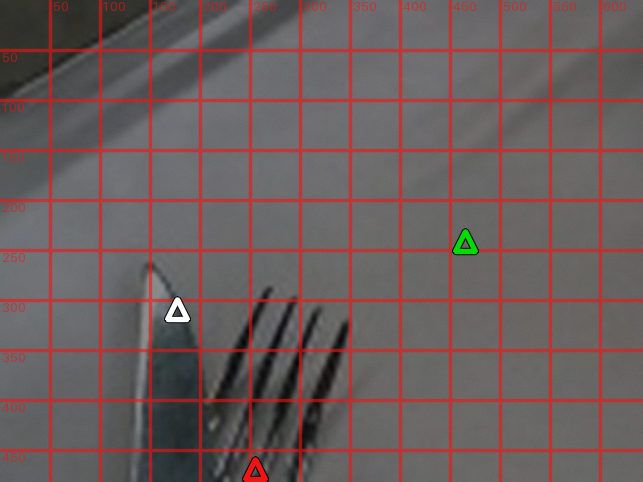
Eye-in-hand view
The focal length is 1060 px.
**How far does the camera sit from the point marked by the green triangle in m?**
I'd say 0.258 meters.

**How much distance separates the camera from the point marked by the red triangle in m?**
That's 0.211 meters.

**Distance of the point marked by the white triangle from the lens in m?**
Around 0.224 meters.

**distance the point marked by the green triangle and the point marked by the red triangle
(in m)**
About 0.079 meters.

